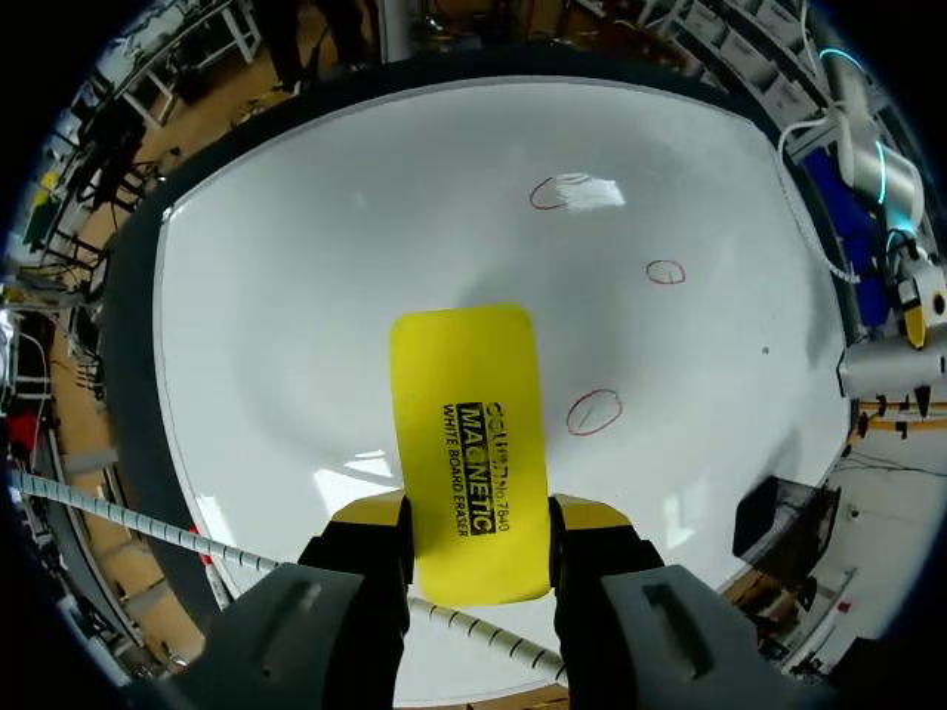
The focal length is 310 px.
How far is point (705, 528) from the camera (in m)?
0.20
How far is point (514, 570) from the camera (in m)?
0.09
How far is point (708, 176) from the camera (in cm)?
22.2
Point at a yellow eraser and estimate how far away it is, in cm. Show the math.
Position in the image: (465, 369)
Opposite edges: (402, 461), (543, 450)
Apparent size = sqrt((543 - 402)^2 + (461 - 450)^2) = 141 px
Actual size ≈ 4.5 cm
Depth = focal length * actual size / apparent size = 310 * 4.5 / 141 = 9.9 cm
